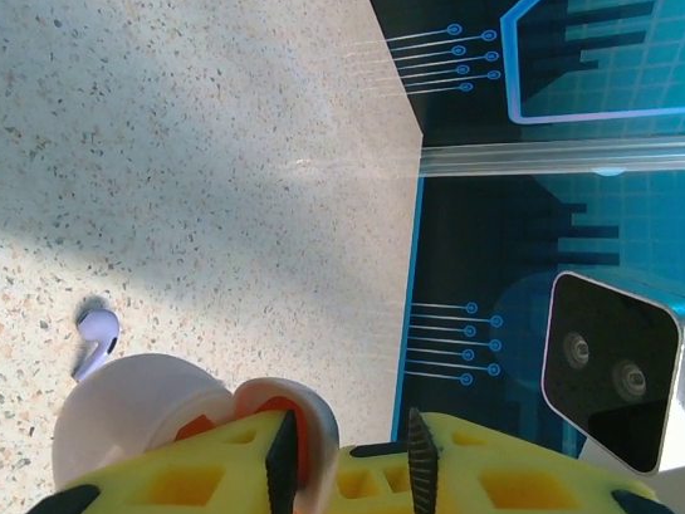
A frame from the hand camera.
depth from camera for the lavender earbud near (96, 334)
(1) 6 in
(2) 8 in

2

depth from camera for the point at (404, 117)
(1) 50 in
(2) 28 in
(3) 89 in
(4) 159 in

2

depth from camera for the pink charging case near (133, 416)
(1) 5 in
(2) 3 in

2

depth from camera for the point at (366, 241)
(1) 46 in
(2) 22 in
(3) 97 in

2

depth from camera for the point at (473, 32)
(1) 33 in
(2) 23 in

2

depth from camera for the point at (272, 300)
(1) 15 in
(2) 41 in
(3) 24 in
(4) 9 in

1

What's the camera depth reading for the point at (238, 189)?
(1) 23 in
(2) 4 in
(3) 13 in
(4) 7 in

3

